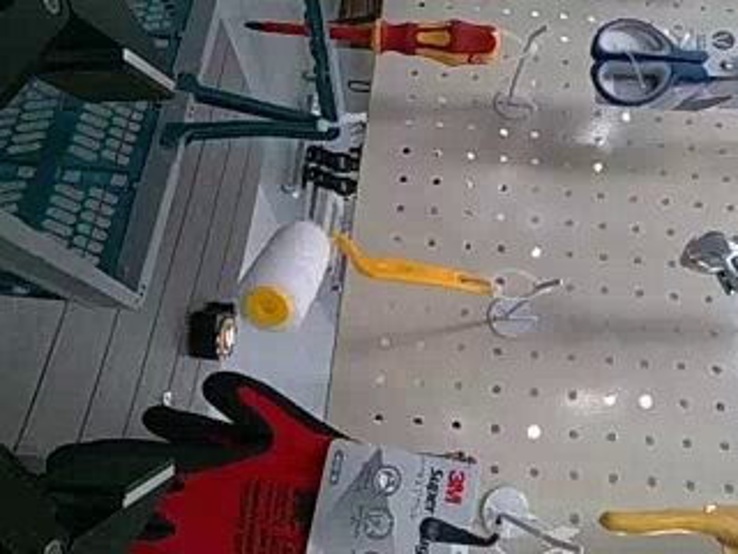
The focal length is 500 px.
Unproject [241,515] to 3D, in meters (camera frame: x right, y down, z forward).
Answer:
(-0.068, 0.129, 0.274)

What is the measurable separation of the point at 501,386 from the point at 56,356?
41.8cm

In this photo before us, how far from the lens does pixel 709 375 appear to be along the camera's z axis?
363 mm

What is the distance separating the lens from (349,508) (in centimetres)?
26.5

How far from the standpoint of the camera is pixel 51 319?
1.619 ft

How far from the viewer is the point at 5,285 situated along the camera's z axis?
330 mm

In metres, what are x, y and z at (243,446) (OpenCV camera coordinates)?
(-0.070, 0.096, 0.289)

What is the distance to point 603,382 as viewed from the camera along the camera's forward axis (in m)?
0.368

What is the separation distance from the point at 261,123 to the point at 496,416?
0.273 meters

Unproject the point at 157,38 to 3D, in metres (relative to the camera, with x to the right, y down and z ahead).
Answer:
(-0.160, -0.183, 0.396)

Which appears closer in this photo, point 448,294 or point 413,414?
point 413,414

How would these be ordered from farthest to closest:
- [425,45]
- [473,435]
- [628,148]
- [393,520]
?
1. [628,148]
2. [425,45]
3. [473,435]
4. [393,520]

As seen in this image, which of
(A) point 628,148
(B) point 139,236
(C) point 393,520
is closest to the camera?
(C) point 393,520

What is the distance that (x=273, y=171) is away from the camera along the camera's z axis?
1677mm

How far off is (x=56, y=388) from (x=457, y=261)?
0.403m

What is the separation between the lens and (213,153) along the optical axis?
2.627ft

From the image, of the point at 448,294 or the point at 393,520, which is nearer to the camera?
the point at 393,520

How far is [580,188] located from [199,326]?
59.7cm

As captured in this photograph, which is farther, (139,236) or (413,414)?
(413,414)

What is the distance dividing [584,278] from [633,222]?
0.070 meters

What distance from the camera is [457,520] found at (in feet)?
0.859

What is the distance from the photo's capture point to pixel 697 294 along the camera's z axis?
0.385 m

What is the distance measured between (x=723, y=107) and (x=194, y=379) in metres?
0.757
